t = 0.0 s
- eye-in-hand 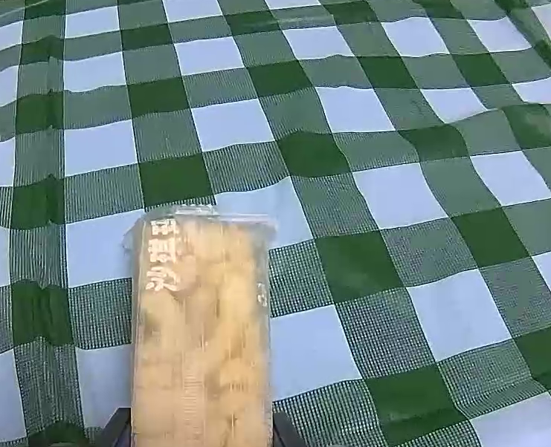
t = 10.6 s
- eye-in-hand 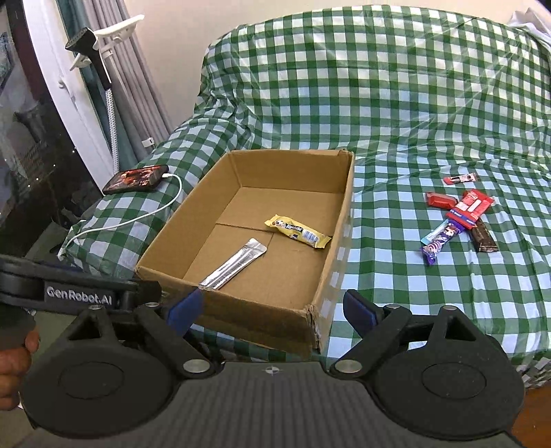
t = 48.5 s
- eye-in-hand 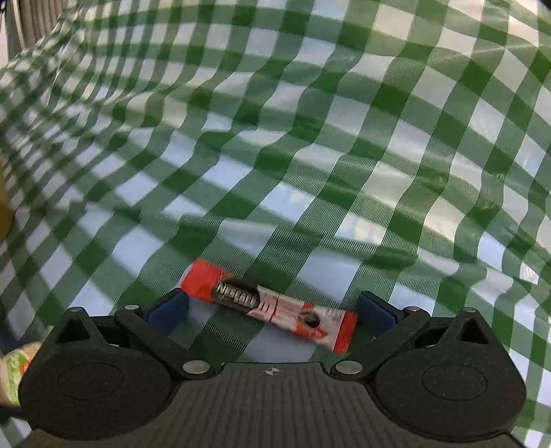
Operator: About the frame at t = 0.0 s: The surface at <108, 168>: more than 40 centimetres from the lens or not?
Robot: No
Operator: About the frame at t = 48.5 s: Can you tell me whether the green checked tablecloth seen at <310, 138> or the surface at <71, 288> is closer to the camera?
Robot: surface at <71, 288>
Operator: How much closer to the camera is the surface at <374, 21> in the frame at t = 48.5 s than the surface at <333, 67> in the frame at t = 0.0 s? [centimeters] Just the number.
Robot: 11.5
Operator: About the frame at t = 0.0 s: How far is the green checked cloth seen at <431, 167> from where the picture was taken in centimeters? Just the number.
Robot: 24.2
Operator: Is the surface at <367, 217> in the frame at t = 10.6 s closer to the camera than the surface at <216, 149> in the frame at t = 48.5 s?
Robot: No
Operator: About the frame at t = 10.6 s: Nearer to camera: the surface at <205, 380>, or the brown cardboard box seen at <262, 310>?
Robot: surface at <205, 380>
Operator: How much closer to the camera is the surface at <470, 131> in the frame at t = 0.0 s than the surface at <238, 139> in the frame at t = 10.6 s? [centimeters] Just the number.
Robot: 47.6
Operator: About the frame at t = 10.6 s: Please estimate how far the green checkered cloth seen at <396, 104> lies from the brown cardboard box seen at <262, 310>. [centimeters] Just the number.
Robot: 67.9
